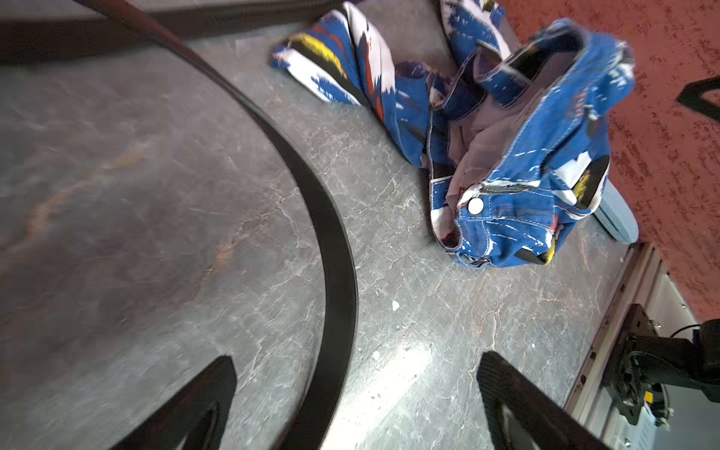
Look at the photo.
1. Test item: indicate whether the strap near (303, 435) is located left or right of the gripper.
Left.
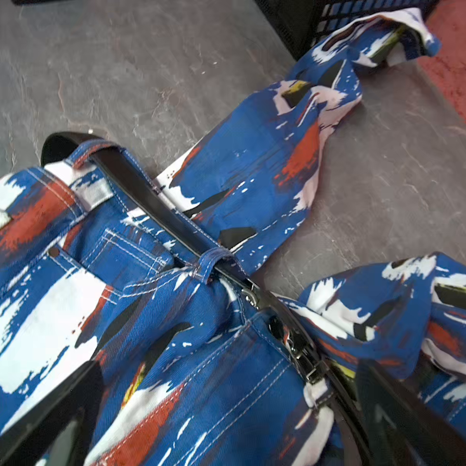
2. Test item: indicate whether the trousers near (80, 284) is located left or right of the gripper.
Left.
